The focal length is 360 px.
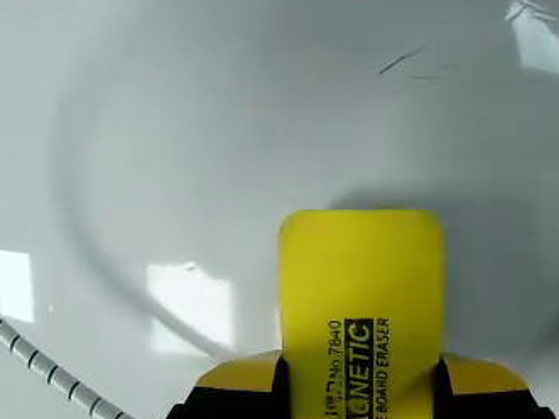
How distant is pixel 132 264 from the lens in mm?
151

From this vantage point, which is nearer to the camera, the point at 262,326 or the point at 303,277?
the point at 303,277

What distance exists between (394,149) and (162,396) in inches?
5.94

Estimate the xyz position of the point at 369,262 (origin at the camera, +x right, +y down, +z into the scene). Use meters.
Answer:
(0.024, 0.014, 0.093)

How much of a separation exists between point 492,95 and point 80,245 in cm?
20.4

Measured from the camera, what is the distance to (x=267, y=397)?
77 mm

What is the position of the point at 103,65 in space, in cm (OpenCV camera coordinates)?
(-9.9, -7.4, 16.5)

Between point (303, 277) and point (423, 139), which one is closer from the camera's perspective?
point (303, 277)

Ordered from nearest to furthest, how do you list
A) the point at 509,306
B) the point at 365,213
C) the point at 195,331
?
the point at 365,213
the point at 509,306
the point at 195,331

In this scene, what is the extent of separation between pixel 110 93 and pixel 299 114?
10.0cm

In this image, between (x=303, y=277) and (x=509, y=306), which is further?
(x=509, y=306)

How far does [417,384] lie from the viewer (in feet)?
0.275

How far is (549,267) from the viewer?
11.7 cm

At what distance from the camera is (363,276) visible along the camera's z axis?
0.093 metres

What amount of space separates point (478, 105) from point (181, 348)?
0.165 m

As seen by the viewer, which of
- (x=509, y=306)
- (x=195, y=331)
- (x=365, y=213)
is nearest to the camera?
(x=365, y=213)

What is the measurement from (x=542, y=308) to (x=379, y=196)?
0.286 feet

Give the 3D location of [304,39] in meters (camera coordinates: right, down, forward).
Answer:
(0.008, -0.074, 0.144)

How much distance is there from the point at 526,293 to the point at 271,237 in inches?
4.26

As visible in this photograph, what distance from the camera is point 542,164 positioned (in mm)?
120

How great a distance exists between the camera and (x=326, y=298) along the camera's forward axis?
94 mm

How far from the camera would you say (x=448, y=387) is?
0.074 m

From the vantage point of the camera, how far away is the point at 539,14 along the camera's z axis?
0.124 m
